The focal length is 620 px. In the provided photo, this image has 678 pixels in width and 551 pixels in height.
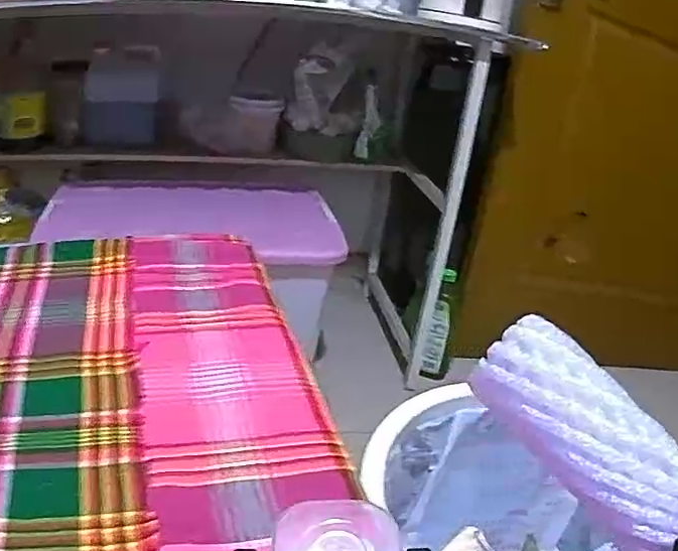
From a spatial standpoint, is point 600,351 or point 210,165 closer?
point 210,165

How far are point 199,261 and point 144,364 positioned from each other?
0.500ft

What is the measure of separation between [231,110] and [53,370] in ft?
3.178

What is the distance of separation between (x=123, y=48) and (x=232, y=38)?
0.856 ft

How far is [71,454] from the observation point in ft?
0.911

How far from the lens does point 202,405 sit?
32.8 cm

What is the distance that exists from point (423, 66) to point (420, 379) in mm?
706

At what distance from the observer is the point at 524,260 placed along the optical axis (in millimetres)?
1297

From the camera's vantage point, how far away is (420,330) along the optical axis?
3.920 ft

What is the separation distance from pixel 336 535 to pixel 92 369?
0.268 meters

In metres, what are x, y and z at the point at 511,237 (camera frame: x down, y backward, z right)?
(-0.088, -1.267, 0.358)

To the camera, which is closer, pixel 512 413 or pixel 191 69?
pixel 512 413

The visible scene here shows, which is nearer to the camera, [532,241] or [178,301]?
[178,301]

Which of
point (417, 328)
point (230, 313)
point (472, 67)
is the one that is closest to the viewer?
point (230, 313)

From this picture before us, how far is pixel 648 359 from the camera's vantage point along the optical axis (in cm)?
147.9

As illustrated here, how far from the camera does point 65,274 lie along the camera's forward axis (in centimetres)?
44.9

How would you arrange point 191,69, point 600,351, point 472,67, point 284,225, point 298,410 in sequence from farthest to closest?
point 600,351, point 191,69, point 284,225, point 472,67, point 298,410

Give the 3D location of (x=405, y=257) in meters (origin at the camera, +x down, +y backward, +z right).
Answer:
(-0.043, -1.404, 0.150)

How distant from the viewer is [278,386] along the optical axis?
0.353 meters

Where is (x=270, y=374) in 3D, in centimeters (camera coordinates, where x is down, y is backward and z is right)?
(5.8, -36.2, -4.1)

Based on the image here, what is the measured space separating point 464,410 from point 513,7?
1017 mm

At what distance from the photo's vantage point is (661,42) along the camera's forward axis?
1119 millimetres

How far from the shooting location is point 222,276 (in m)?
0.474
